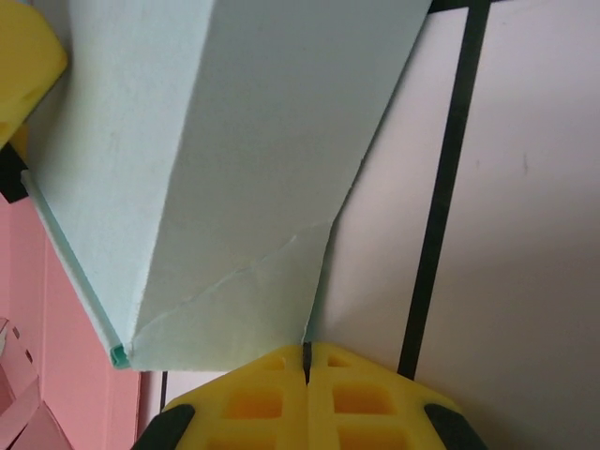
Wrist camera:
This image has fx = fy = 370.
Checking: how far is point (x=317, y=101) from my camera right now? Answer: 2.7 inches or so.
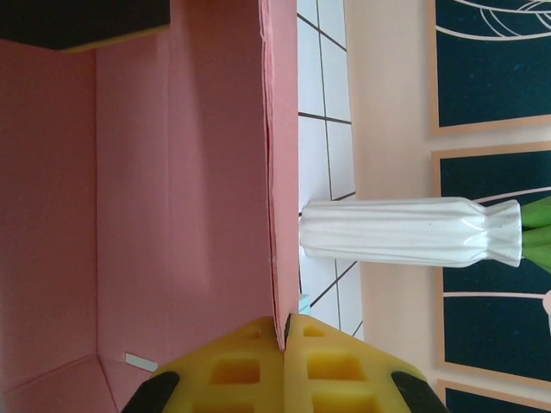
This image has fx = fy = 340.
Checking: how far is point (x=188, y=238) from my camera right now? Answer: 5.4 inches or so.
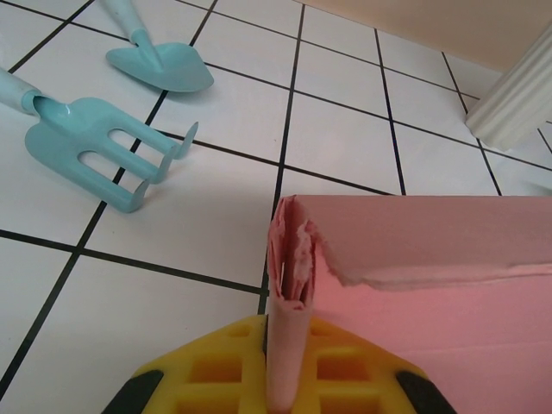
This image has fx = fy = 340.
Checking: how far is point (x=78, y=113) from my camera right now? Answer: 8.5 inches or so.
